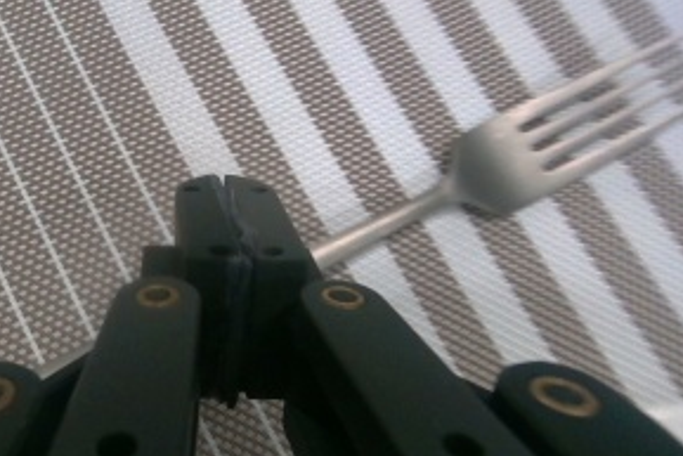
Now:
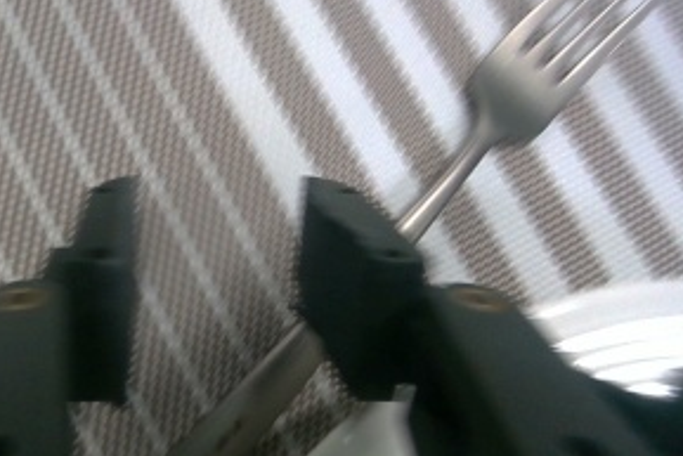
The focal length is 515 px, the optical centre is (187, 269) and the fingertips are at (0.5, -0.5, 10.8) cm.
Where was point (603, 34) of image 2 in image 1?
[617, 135]
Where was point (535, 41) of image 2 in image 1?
[535, 124]
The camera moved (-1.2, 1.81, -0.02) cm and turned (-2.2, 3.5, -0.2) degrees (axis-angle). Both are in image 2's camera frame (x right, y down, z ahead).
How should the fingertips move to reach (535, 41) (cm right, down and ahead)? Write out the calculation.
Match in image 1: (535, 124)
Lens distortion: small
Without the rotation = (535, 124) rotated by (2.2, -3.5, 0.2) degrees = (495, 110)
Parallax in y = 110 − 41 = 69 px
Pixels from centre = 110 − 269 = -159 px
Depth = (focal length × move down − pixels from centre × move ahead) ÷ parallax = (515 × 1.81 − (-159) × (-0.02)) ÷ 69 = (932.15 − 3.18) ÷ 69 = 928.97 ÷ 69 = 13.5 cm
Right of the camera = (x − centre x) × depth ÷ focal length = (535 − 187) × 13.5 ÷ 515 = 9.1 cm
Down from the camera = (y − centre y) × depth ÷ focal length = (41 − 269) × 13.5 ÷ 515 = -6.0 cm
Offset = (right, down, depth) − fingertips = (9.1, -6.0, 13.5) − (0.5, -0.5, 10.8) = (8.6, -5.5, 2.7) cm
Would the fingertips close on that exact spot? no
